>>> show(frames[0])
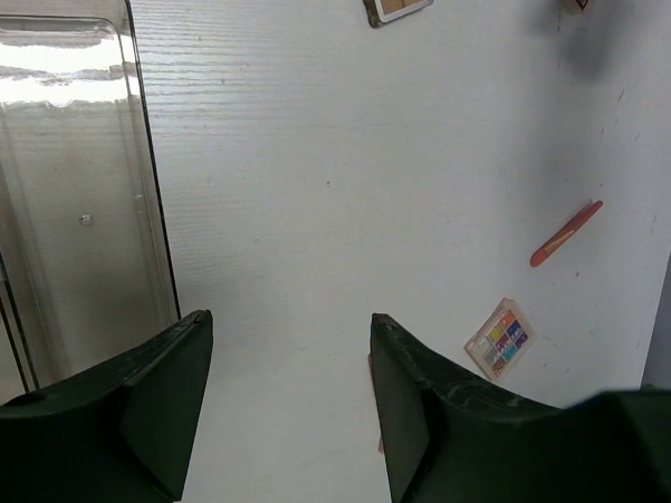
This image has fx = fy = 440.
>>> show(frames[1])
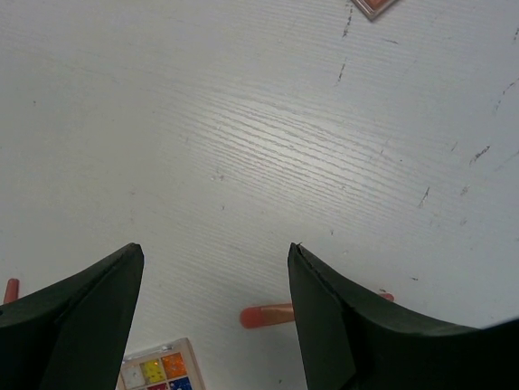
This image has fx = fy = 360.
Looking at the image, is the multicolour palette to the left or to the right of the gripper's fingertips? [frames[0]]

right

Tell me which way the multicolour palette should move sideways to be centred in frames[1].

right

